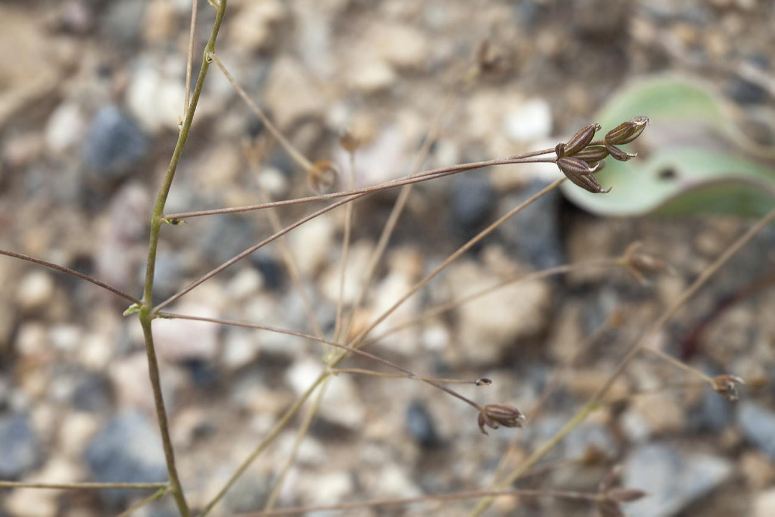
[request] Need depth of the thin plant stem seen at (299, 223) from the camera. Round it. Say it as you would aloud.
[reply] six centimetres
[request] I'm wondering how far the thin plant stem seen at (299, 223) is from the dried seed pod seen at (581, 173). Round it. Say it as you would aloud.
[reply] two centimetres
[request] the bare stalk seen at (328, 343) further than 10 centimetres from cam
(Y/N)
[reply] N
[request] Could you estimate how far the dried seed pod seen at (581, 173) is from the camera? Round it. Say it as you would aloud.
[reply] six centimetres
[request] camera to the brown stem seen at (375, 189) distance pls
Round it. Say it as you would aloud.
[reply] six centimetres
